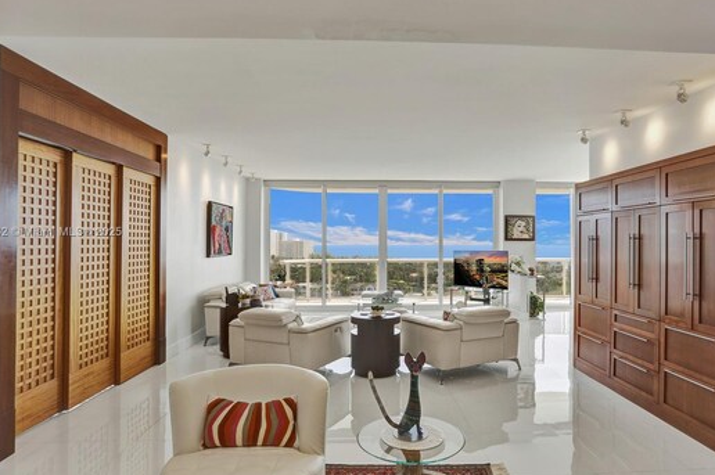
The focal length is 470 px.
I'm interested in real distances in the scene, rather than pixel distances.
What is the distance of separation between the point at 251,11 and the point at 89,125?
2967mm

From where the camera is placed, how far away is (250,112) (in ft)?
15.5

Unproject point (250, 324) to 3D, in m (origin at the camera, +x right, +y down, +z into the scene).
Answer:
(-1.13, 0.93, 5.12)

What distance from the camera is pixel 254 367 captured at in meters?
2.68

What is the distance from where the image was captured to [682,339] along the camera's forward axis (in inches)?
137

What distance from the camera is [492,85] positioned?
3716 millimetres

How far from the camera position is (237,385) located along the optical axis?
2618 millimetres

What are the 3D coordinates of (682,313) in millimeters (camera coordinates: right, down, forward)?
(2515, 589, 3485)

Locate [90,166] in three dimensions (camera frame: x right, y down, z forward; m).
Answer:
(-2.44, -0.65, 4.50)

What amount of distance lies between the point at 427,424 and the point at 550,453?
1.25 meters

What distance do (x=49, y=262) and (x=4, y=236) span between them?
738 mm

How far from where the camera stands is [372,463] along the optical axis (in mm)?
3118

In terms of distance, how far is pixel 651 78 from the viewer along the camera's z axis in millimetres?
3470

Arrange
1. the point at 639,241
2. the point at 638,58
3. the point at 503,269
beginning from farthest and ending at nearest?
the point at 503,269, the point at 639,241, the point at 638,58

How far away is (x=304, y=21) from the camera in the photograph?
7.15 feet

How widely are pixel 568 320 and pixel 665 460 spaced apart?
18.7 ft

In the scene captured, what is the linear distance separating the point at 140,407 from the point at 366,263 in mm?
6170

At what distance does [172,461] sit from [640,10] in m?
2.96

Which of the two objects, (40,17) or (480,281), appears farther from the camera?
(480,281)

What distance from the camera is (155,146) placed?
18.5ft

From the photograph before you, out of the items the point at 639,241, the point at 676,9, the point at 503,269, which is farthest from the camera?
the point at 503,269

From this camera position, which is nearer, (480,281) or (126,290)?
(126,290)

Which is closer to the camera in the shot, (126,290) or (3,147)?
(3,147)
